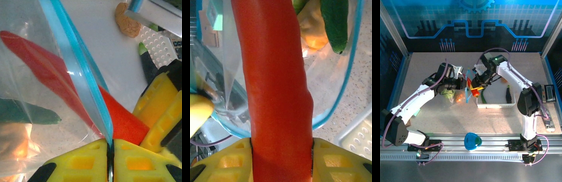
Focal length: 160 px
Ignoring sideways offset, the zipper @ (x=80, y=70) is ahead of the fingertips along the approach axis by 11 mm.
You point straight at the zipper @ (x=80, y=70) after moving 16 mm to the left and 45 mm up.
